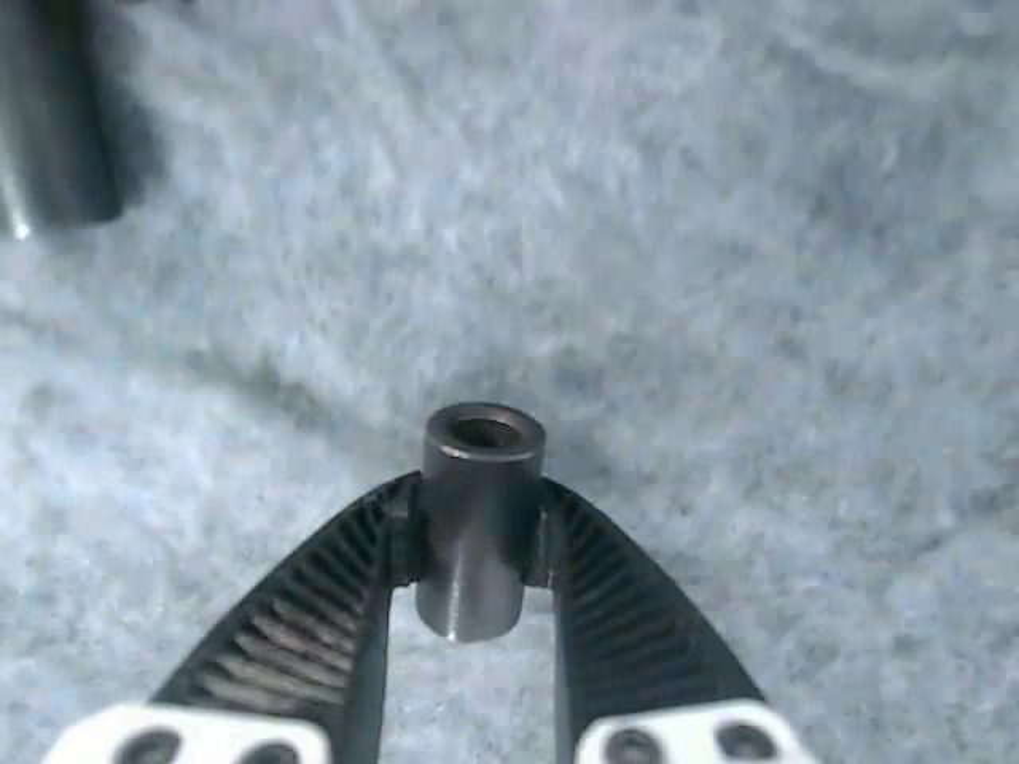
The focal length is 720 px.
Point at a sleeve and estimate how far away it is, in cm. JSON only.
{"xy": [475, 557], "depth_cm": 11.0}
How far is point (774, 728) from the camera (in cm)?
7.6
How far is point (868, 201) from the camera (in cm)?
11.1
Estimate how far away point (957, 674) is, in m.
0.141
